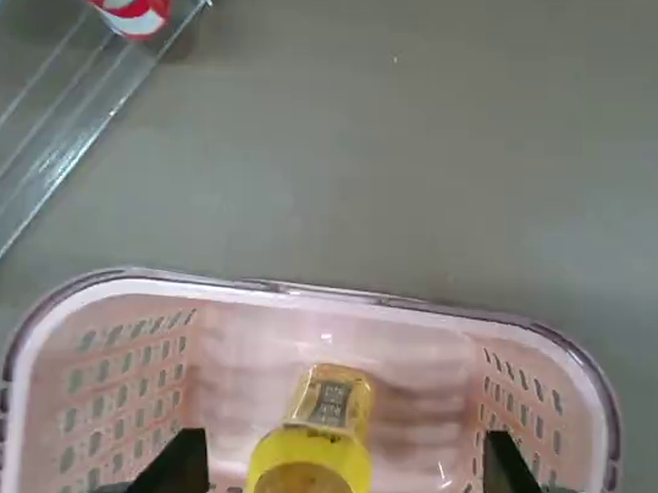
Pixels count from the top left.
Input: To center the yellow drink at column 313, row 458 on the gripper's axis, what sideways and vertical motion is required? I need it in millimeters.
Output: 21 to the left, 39 down
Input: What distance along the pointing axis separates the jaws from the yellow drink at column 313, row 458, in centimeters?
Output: 6.0
